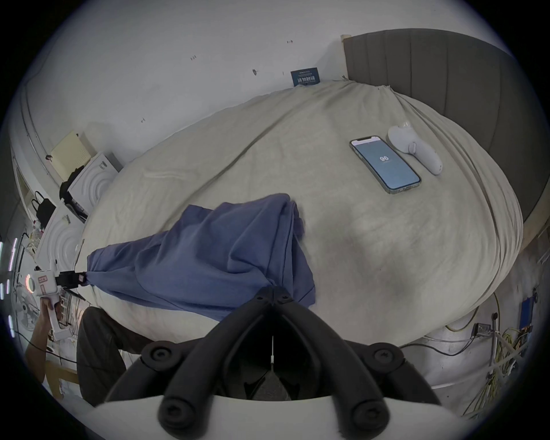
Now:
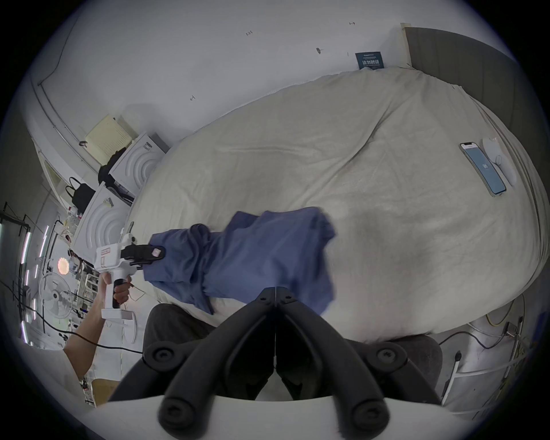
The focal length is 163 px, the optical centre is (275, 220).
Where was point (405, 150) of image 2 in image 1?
[267, 161]
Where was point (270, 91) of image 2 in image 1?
[209, 113]
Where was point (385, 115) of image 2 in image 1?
[271, 128]
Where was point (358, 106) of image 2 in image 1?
[254, 124]
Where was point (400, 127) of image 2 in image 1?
[277, 138]
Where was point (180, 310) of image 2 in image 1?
[103, 311]
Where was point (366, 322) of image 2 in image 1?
[181, 328]
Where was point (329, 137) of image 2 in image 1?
[210, 159]
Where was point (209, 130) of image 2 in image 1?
[150, 153]
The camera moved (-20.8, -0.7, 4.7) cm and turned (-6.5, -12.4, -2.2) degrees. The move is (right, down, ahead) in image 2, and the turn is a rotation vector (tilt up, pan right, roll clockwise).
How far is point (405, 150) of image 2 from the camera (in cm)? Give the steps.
Same point in image 1: (267, 161)
Lens distortion: too large to triangulate
Depth ≈ 24.1 cm
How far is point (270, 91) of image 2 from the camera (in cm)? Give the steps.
Same point in image 1: (209, 113)
Lens distortion: too large to triangulate
Depth ≈ 90.4 cm
